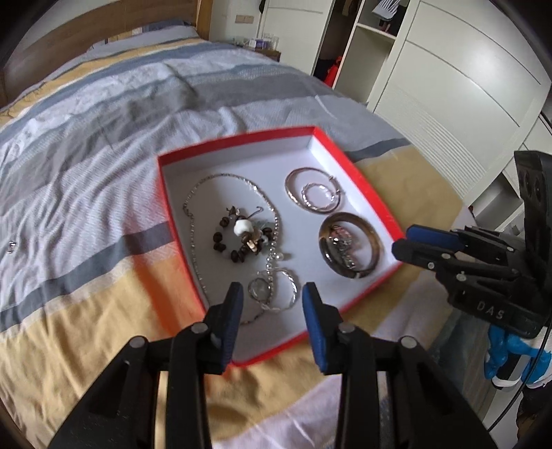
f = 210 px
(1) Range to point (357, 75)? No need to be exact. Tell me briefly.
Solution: About 1100 mm from the camera.
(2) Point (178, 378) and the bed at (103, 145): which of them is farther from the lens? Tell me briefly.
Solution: The bed at (103, 145) is further.
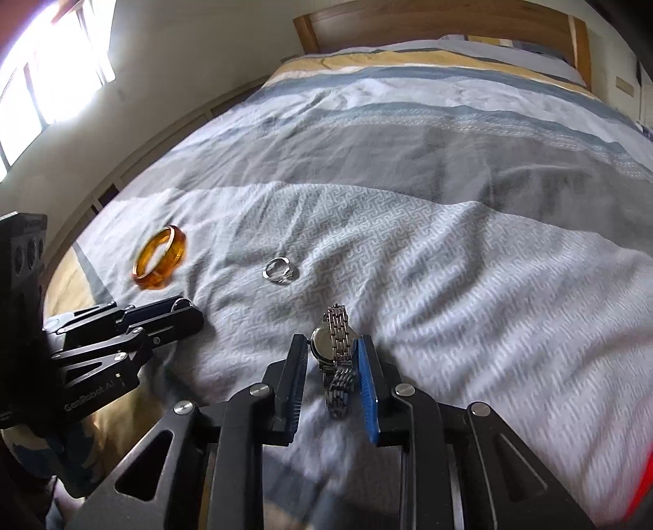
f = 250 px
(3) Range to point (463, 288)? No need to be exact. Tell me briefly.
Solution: About 120 mm from the camera.
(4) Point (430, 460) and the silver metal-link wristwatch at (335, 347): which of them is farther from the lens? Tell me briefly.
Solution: The silver metal-link wristwatch at (335, 347) is further.
